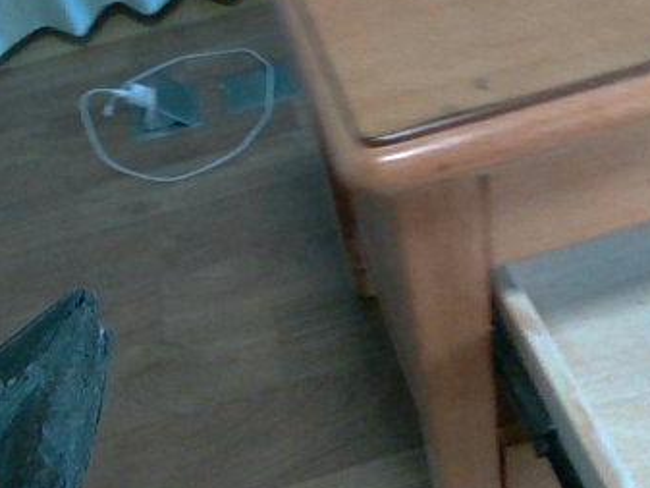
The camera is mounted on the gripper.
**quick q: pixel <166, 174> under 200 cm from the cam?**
yes

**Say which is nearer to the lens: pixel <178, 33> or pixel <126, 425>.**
pixel <126, 425>

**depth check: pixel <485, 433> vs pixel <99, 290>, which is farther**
pixel <99, 290>

